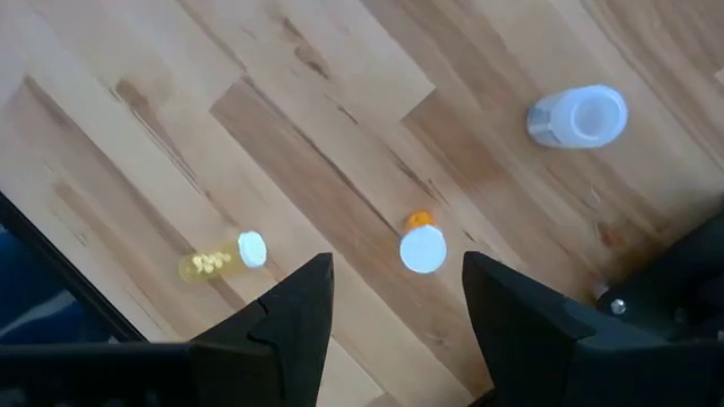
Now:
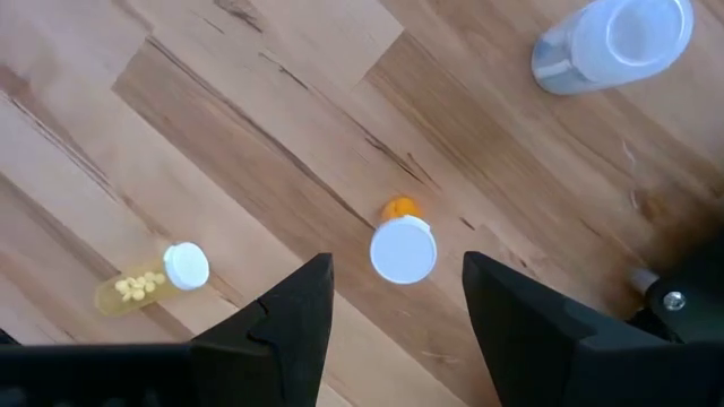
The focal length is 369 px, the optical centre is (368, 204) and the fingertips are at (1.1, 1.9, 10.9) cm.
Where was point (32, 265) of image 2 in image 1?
[127, 237]
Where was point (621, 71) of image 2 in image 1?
[580, 141]
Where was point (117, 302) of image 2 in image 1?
[192, 273]
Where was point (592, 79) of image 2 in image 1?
[562, 142]
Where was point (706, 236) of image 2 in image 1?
[649, 261]
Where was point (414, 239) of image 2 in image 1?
[431, 242]
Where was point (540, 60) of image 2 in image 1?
[532, 120]
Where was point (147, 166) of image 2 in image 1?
[228, 170]
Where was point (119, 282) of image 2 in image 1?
[195, 257]
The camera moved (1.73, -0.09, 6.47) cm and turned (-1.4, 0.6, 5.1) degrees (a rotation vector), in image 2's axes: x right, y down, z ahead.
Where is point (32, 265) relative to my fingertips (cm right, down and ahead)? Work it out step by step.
Match in image 1: (127, 237)
Lens distortion: small
Without the rotation = (127, 237) rotated by (1.4, -0.6, -5.1) degrees = (126, 250)
Disparity in x = 126 - 32 = 94 px
Pixels from centre = 126 - 368 = -242 px
Depth = (focal length × move right - pixels from centre × move ahead) / disparity = (369 × 1.73 - (-242) × 6.47) / 94 = (638.37 - (-1565.74)) / 94 = 2204.11 / 94 = 23.4 cm
Right of the camera ≈ -21.7 cm
Down from the camera ≈ 3.9 cm
Offset = (right, down, depth) - fingertips = (-21.7, 3.9, 23.4) - (1.1, 1.9, 10.9) = (-22.8, 2.0, 12.5) cm
Between the fingers? no
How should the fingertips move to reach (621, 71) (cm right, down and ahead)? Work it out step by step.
Match in image 1: (580, 141)
Lens distortion: small
Without the rotation = (580, 141) rotated by (1.4, -0.6, -5.1) degrees = (569, 114)
Disparity in x = 569 - 621 = -52 px
Pixels from centre = 569 - 368 = 201 px
Depth = (focal length × move right - pixels from centre × move ahead) / disparity = (369 × 1.73 - 201 × 6.47) / (-52) = (638.37 - 1300.47) / (-52) = -662.1 / (-52) = 12.7 cm
Right of the camera = (x - centre x) × depth / focal length = (621 - 368) × 12.7 / 369 = 8.7 cm
Down from the camera = (y - centre y) × depth / focal length = (71 - 204) × 12.7 / 369 = -4.6 cm
Offset = (right, down, depth) - fingertips = (8.7, -4.6, 12.7) - (1.1, 1.9, 10.9) = (7.6, -6.5, 1.8) cm
Between the fingers? no
